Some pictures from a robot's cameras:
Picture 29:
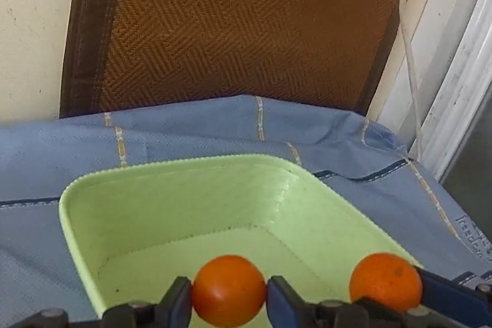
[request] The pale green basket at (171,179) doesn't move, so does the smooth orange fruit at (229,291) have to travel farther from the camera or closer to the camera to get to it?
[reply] Farther
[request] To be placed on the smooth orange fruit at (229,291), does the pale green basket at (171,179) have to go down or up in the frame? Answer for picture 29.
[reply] Down
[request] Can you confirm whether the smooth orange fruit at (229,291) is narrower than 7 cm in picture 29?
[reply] Yes
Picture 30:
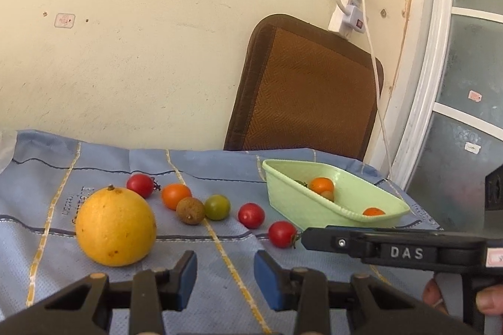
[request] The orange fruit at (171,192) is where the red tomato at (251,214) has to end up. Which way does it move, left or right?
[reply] Left
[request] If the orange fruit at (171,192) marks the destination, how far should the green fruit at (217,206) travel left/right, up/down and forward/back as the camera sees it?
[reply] 5.0 cm to the left, 1.4 cm up, 0.1 cm forward
